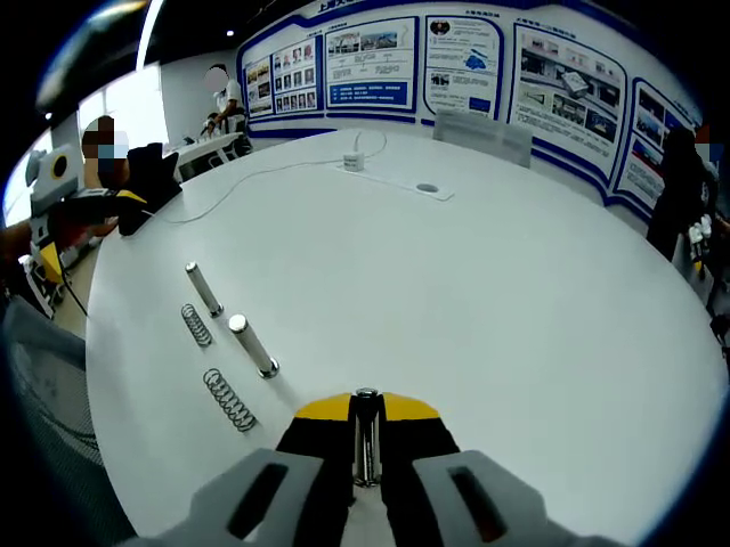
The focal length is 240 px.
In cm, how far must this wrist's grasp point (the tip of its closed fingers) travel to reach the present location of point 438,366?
6.1

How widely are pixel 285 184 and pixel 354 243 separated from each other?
0.265m

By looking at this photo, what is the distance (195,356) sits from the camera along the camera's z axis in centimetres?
16.0

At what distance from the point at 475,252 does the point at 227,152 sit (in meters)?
2.463

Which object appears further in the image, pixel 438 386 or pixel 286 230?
pixel 286 230

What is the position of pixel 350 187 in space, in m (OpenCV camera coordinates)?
(-0.033, -0.169, 0.404)

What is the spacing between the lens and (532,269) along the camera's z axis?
0.812 ft

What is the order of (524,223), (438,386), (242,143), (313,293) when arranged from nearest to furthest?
(438,386) < (313,293) < (524,223) < (242,143)

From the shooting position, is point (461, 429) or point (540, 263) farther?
point (540, 263)

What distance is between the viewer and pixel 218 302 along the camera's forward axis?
8.10 inches

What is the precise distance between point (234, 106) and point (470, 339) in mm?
2785

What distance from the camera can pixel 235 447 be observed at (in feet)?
0.371

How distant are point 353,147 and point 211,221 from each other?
1.666 ft

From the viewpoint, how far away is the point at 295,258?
255mm

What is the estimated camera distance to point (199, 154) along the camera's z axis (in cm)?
145.9

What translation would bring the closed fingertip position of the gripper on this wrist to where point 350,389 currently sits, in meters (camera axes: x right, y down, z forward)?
(-0.016, 0.010, 0.026)

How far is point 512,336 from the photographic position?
0.180m

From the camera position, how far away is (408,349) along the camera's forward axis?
6.91 inches

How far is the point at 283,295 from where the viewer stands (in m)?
0.214

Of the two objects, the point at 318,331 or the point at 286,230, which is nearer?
the point at 318,331

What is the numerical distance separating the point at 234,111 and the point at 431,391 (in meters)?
2.849

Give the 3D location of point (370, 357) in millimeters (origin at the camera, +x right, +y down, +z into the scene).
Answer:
(1, 55, 171)

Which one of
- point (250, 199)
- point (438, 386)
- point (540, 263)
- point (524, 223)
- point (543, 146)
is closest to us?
point (438, 386)

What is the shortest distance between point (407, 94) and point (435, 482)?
247.2 centimetres

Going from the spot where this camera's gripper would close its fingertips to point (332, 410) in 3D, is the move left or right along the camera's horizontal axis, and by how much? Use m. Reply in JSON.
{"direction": "left", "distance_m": 0.018}

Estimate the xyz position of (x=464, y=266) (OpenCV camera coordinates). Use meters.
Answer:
(0.104, -0.018, 0.249)

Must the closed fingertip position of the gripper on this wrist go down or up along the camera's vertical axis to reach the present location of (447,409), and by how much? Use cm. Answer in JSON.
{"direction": "down", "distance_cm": 2.4}
